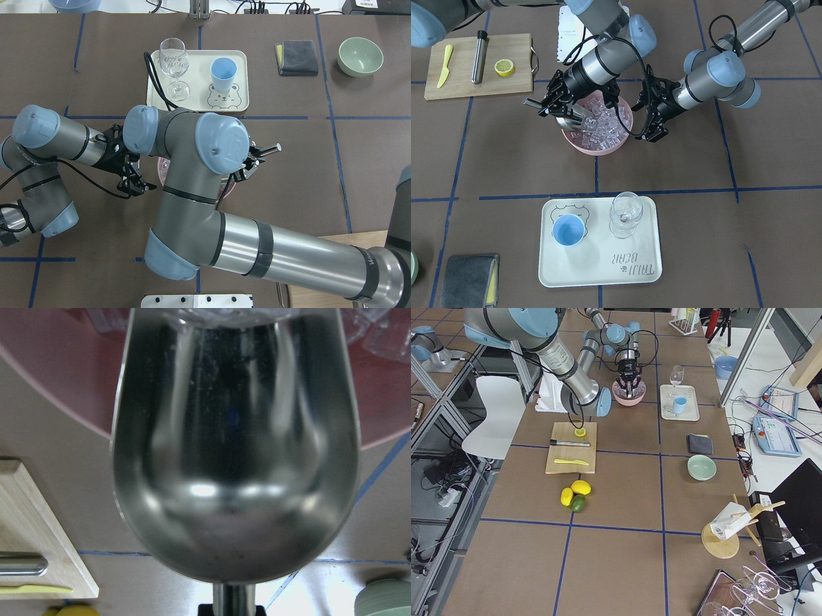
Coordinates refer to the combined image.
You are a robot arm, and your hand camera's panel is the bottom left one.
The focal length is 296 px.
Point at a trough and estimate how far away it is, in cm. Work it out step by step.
Location: (233, 449)
Edges: (112, 462), (359, 462)
Size in pixels = 359 - 112 = 247 px
Actual size ≈ 9.8 cm
Distance = focal length * actual size / size in pixels = 296 * 9.8 / 247 = 11.7 cm
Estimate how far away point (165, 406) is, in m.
0.121
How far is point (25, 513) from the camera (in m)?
0.320
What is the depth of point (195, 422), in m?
0.120
